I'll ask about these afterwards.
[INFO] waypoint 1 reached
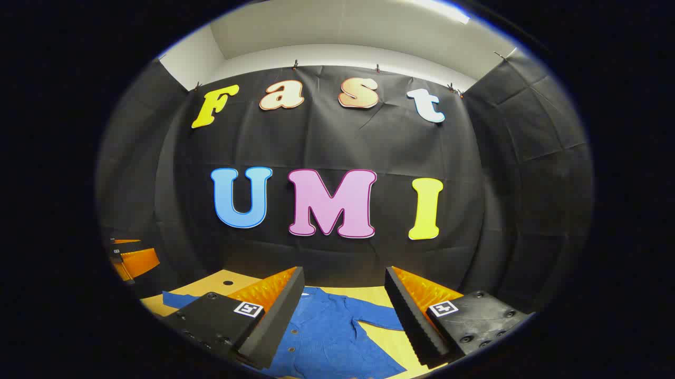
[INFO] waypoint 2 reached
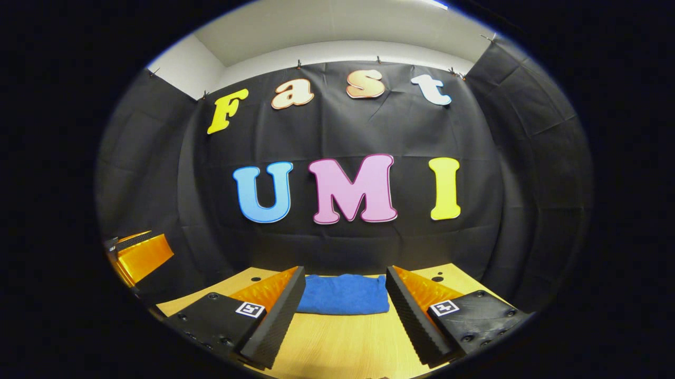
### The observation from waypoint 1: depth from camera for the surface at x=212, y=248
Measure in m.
0.658 m

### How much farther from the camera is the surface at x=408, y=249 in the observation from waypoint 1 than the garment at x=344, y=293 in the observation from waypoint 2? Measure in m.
0.146 m

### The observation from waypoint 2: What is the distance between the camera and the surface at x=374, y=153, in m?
0.680 m

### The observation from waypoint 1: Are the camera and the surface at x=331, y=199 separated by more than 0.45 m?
yes

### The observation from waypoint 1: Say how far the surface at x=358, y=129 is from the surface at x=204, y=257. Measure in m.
1.080 m

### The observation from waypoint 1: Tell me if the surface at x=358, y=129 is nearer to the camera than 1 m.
yes

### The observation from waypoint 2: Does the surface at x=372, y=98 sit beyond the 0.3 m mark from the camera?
yes

